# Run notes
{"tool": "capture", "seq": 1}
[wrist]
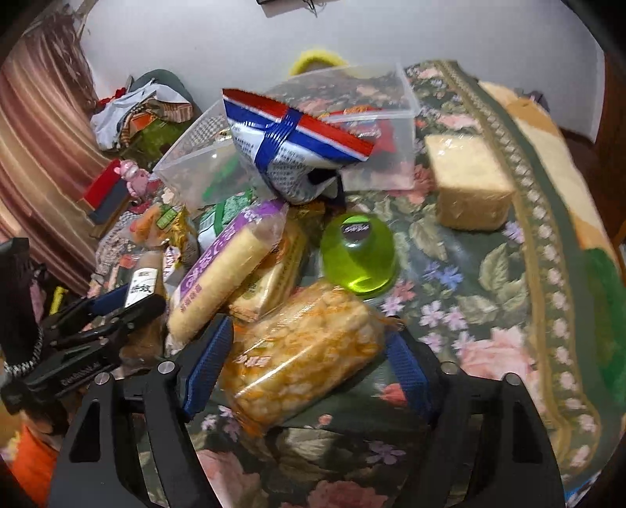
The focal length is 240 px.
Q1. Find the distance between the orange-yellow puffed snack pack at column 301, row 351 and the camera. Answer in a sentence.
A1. The orange-yellow puffed snack pack at column 301, row 351 sits 3.5 inches from the camera.

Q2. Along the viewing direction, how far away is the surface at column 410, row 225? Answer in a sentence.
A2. The z-distance from the camera to the surface at column 410, row 225 is 6.1 inches.

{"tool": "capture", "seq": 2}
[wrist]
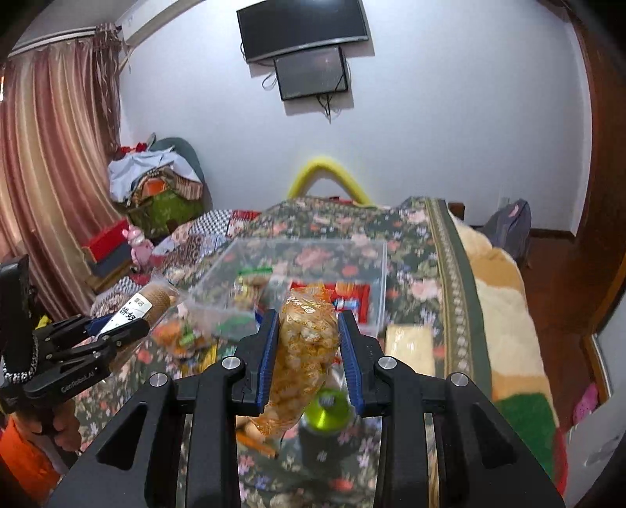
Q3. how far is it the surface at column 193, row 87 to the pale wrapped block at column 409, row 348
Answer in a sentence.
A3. Measured in 3D, the distance from the surface at column 193, row 87 to the pale wrapped block at column 409, row 348 is 74.6 inches.

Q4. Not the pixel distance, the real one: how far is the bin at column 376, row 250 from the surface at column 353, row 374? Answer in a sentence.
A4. The real-world distance between the bin at column 376, row 250 and the surface at column 353, row 374 is approximately 11.1 inches.

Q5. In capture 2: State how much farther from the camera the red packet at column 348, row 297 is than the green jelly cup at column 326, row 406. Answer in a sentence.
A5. Along the depth axis, the red packet at column 348, row 297 lies beyond the green jelly cup at column 326, row 406 by 4.7 inches.

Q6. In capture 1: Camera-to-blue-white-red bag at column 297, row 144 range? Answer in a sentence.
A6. The picture puts the blue-white-red bag at column 297, row 144 at a depth of 4.6 inches.

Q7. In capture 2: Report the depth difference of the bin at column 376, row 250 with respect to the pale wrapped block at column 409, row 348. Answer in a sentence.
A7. Relative to the pale wrapped block at column 409, row 348, the bin at column 376, row 250 is further back by 4.5 inches.

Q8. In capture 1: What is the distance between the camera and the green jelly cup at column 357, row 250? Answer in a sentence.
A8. Along the camera's viewing axis, the green jelly cup at column 357, row 250 is 4.8 inches out.

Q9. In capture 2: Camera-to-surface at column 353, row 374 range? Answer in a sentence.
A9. The distance between the lens and the surface at column 353, row 374 is 3.0 inches.

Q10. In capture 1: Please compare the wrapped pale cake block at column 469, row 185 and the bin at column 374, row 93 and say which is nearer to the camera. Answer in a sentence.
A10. In the depth comparison of the wrapped pale cake block at column 469, row 185 and the bin at column 374, row 93, the closer one is the wrapped pale cake block.

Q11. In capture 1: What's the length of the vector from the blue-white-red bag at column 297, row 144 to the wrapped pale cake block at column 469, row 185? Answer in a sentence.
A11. The Euclidean distance from the blue-white-red bag at column 297, row 144 to the wrapped pale cake block at column 469, row 185 measures 4.1 inches.

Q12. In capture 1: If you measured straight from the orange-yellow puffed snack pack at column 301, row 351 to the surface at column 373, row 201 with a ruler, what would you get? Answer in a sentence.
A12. The orange-yellow puffed snack pack at column 301, row 351 and the surface at column 373, row 201 sit about 5.1 inches from each other.

